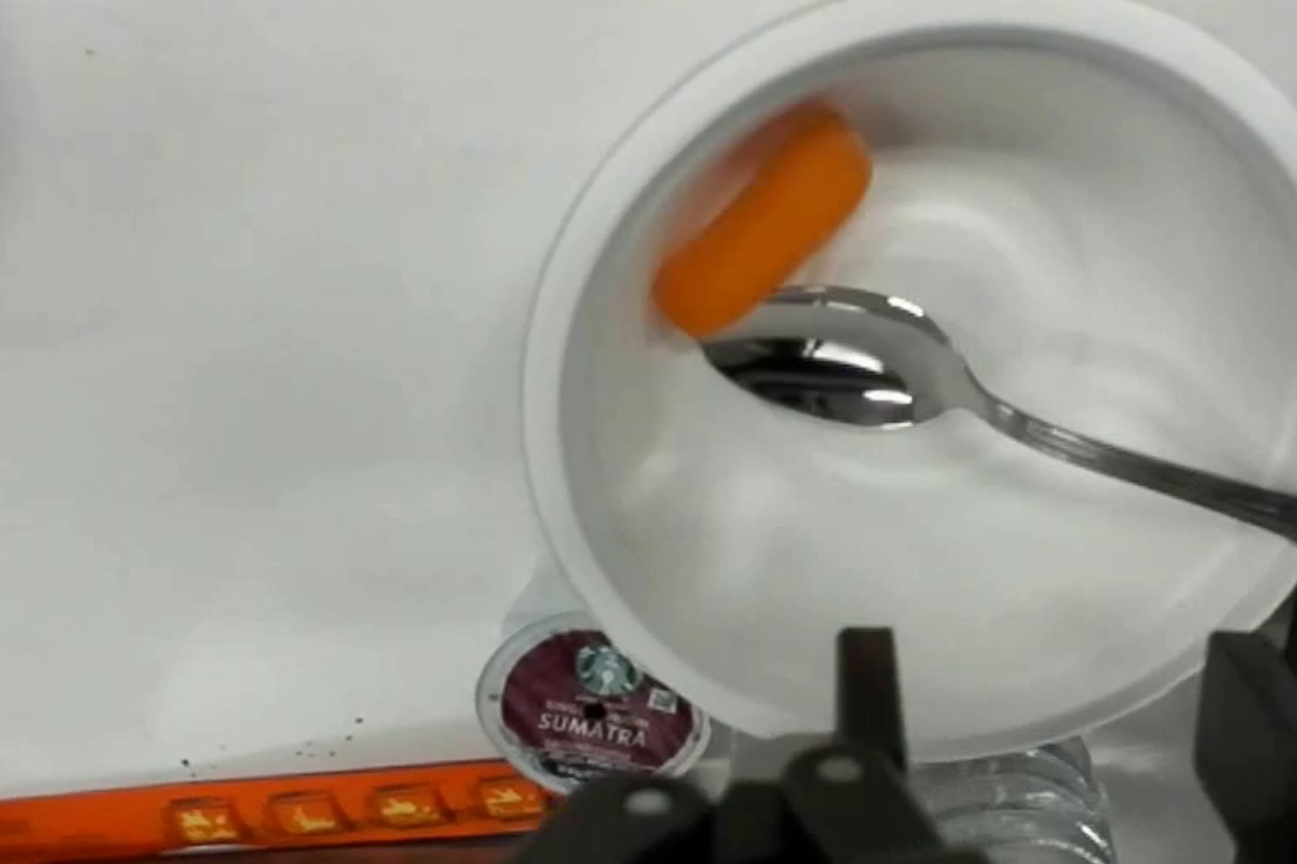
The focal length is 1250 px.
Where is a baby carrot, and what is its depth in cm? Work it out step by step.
Position in the image: (764, 220)
Edges: (678, 325), (853, 129)
Span in pixels = sqrt((853 - 678)^2 + (325 - 129)^2) = 263 px
Physical span ≈ 5.1 cm
Depth = focal length * physical span / span in pixels = 1250 * 5.1 / 263 = 24.2 cm
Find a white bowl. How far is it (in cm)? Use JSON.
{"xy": [778, 564], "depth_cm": 29.1}
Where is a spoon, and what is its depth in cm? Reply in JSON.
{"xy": [1168, 474], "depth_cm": 26.2}
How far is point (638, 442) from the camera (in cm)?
26.4
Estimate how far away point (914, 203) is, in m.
0.26
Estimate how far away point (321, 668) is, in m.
0.32
